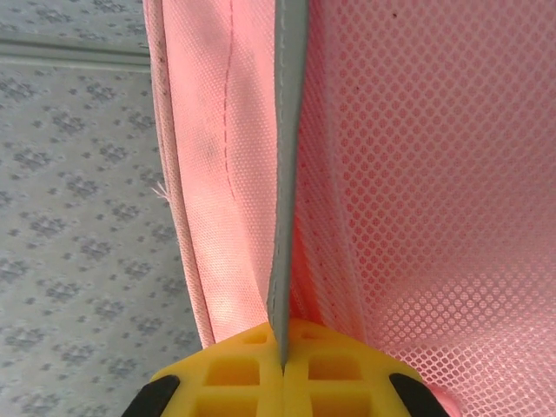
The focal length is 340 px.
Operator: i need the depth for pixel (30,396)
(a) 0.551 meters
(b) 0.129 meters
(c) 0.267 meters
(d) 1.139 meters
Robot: a
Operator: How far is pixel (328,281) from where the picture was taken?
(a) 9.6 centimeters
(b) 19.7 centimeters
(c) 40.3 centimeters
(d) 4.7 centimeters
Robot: a
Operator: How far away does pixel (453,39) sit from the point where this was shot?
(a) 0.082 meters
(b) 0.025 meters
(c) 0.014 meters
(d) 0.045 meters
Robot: a
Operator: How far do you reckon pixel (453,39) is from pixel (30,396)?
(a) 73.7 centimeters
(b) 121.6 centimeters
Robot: a
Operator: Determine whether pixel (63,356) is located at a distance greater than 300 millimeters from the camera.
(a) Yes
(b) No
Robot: a
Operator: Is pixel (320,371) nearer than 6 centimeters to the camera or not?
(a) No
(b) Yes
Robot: a
